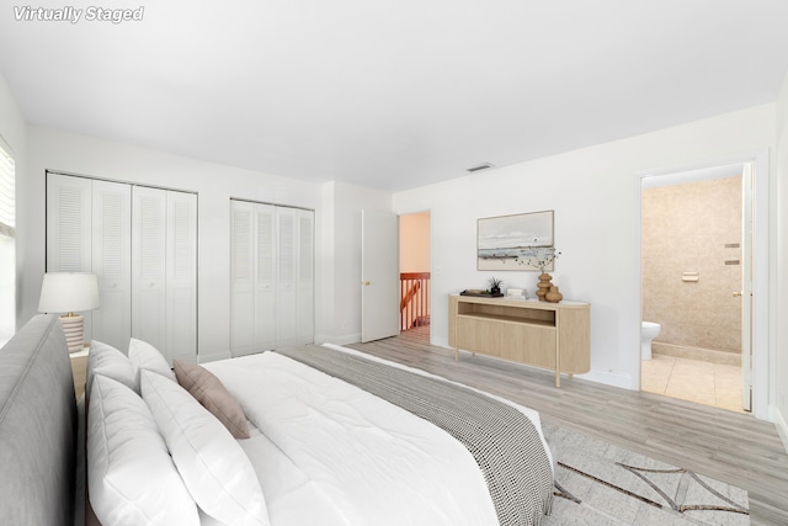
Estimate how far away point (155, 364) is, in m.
1.722
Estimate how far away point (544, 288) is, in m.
3.805
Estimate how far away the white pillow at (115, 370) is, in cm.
154.1
